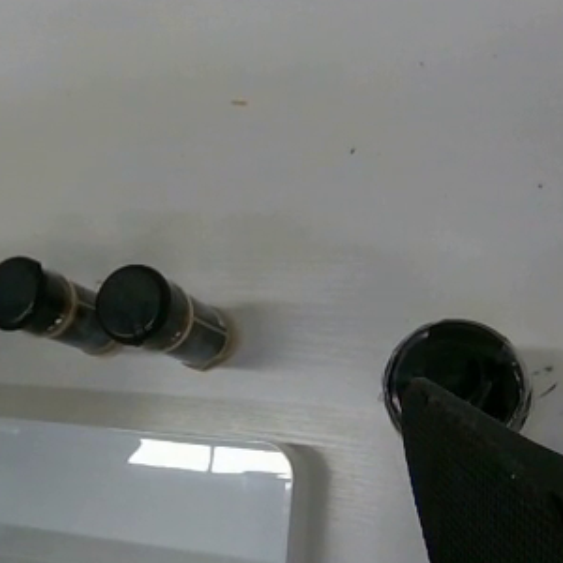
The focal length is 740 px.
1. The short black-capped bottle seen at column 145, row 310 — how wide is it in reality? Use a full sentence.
Width-wise, the short black-capped bottle seen at column 145, row 310 comes in at 0.036 m.
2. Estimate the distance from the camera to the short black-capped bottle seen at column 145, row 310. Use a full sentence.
Along the camera's viewing axis, the short black-capped bottle seen at column 145, row 310 is 0.362 m out.
